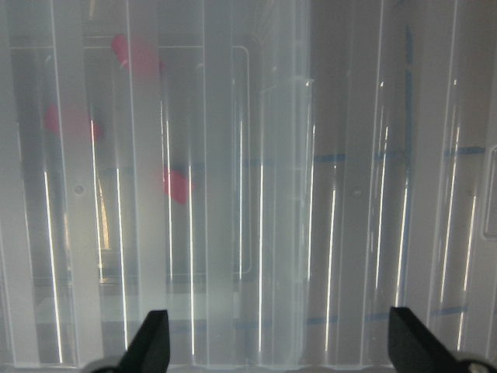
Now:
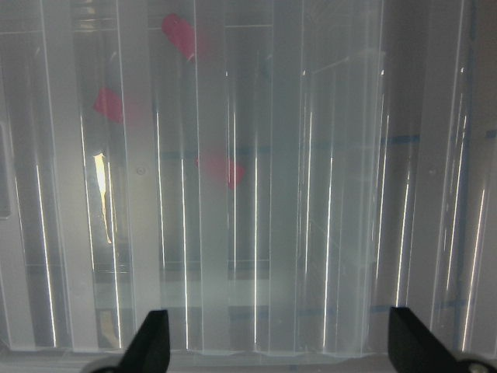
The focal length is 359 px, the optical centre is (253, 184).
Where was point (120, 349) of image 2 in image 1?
[62, 364]
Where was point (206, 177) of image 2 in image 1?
[142, 194]
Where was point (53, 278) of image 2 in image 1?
out of view
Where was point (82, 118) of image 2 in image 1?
[22, 138]
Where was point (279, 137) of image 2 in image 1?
[212, 156]
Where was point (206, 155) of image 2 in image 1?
[143, 173]
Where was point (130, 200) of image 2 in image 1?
[68, 217]
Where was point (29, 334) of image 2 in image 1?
out of view
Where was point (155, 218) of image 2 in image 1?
[94, 234]
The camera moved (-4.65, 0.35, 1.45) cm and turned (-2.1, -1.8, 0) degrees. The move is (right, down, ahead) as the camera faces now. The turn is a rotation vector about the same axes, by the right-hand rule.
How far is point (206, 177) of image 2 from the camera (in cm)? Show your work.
In image 1: (142, 194)
Lens distortion: small
Corrected for the turn = (142, 194) rotated by (2.1, 1.8, 0) degrees = (154, 181)
Disparity in x = 154 − 206 = -52 px
Pixels from centre = 154 − 253 = -99 px
Depth = (focal length × move right − pixels from centre × move ahead) ÷ disparity = (359 × (-4.65) − (-99) × 1.45) ÷ (-52) = (-1669.35 − (-143.55)) ÷ (-52) = -1525.8 ÷ (-52) = 29.3 cm
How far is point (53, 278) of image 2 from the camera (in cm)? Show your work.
In image 1: out of view, so can't triangulate
Estimated depth ≈ 31.4 cm
